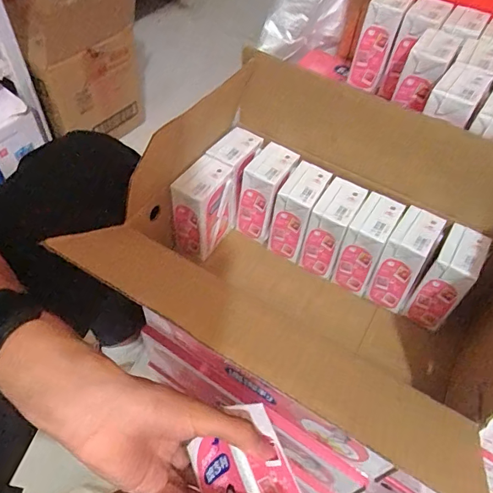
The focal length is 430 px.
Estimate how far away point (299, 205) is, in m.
0.502
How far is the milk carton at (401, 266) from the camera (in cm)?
48.9
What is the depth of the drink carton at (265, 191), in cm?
53.5
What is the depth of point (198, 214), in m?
0.484
